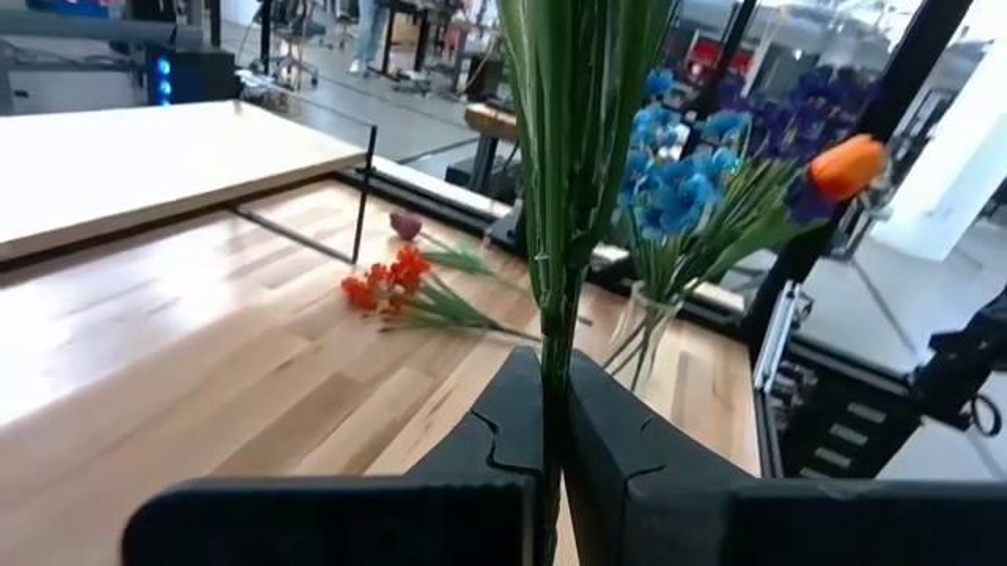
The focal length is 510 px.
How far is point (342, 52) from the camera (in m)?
5.47
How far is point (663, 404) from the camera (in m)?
0.55
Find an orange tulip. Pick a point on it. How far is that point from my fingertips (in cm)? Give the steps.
Where the fingertips would meet: at (554, 376), depth ≈ 11.0 cm
Orange tulip: at (844, 167), depth ≈ 34.5 cm
Ahead = object depth - fingertip depth = 34.5 - 11.0 = 23.5 cm
Right of the fingertips ≈ 22.0 cm
Down from the fingertips ≈ -10.1 cm
Total distance = √(ahead² + right² + down²) = √(23.5² + 22.0² + (-10.1)²) = 33.7 cm
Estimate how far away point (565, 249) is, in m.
0.09
